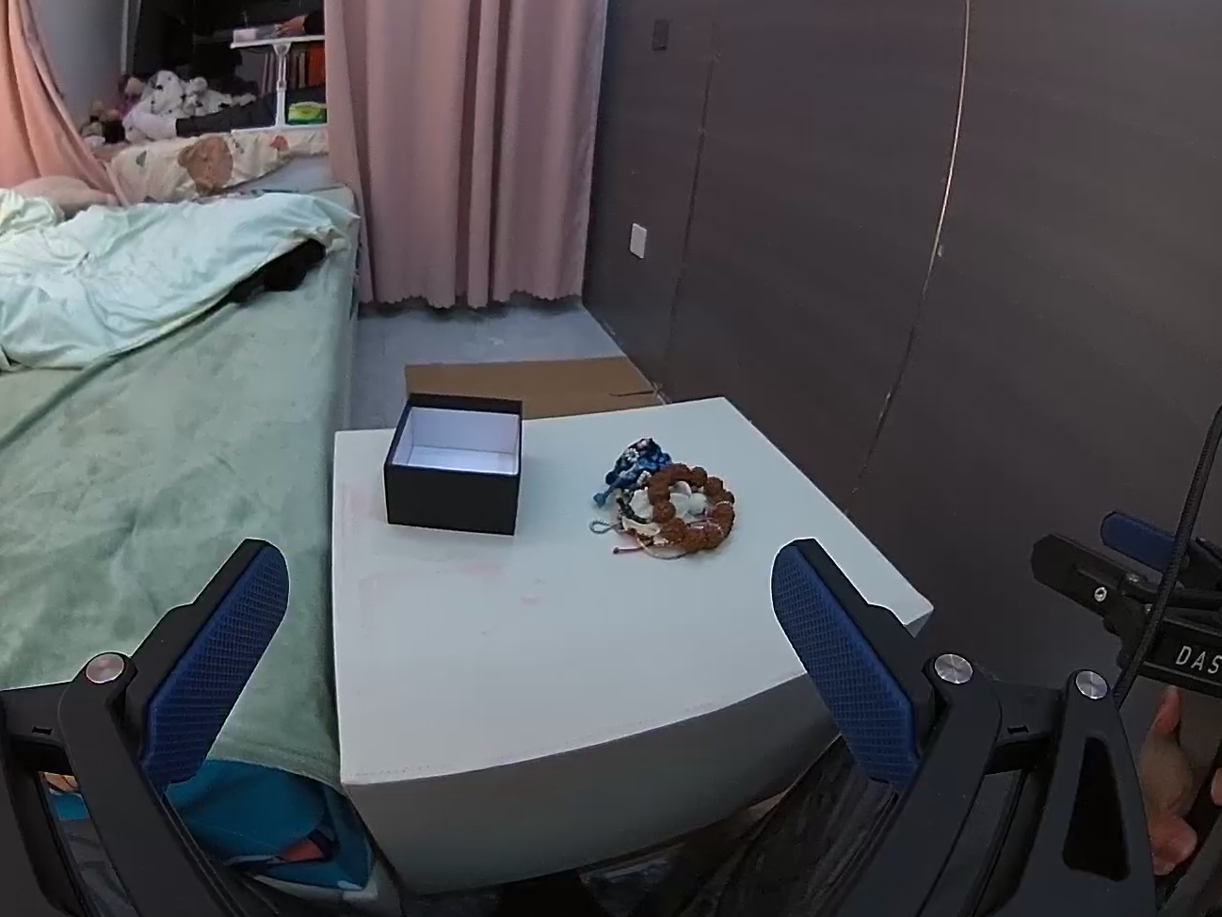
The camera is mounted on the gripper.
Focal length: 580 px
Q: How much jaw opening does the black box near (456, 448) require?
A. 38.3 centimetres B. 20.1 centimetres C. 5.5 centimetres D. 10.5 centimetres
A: D.
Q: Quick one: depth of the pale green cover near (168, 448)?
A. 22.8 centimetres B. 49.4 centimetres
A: B.
